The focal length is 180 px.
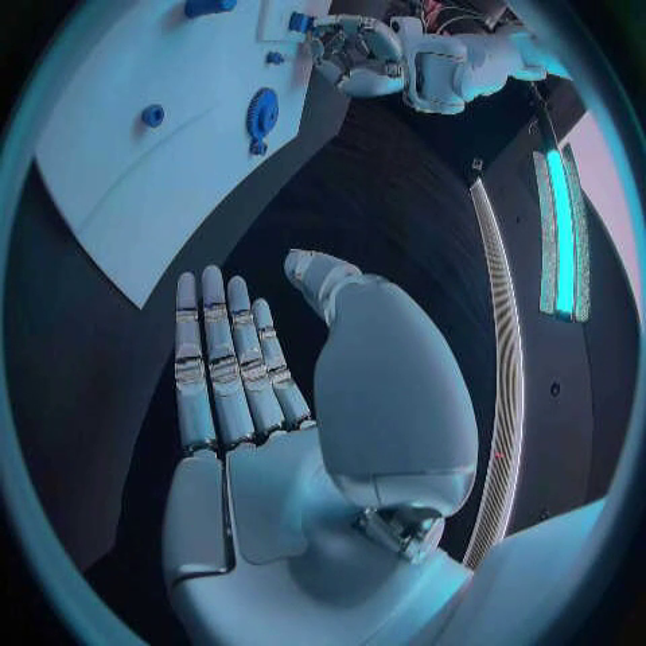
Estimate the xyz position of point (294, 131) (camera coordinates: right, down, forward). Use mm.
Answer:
(-51, -322, 298)

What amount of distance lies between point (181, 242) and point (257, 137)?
0.511 feet

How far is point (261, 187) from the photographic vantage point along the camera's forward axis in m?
0.321

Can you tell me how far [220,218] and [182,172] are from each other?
117 mm

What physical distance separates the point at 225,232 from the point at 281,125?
0.187 meters

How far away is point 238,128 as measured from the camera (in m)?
0.167

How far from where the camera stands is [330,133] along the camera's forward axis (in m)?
0.529

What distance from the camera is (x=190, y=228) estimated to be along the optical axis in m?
0.183

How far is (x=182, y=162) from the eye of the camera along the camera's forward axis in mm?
120

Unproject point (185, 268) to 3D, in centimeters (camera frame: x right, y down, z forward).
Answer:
(-19.0, -6.2, 21.2)

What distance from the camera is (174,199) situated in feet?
0.445

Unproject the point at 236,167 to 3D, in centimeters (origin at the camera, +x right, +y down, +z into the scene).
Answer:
(-11.9, -17.9, 20.9)

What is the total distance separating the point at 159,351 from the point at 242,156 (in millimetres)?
267

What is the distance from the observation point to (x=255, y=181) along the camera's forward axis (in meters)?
0.284

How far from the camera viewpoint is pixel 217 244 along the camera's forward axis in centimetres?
27.1

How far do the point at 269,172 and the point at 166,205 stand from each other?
9.76 inches

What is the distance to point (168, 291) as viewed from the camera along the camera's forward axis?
19.5 cm
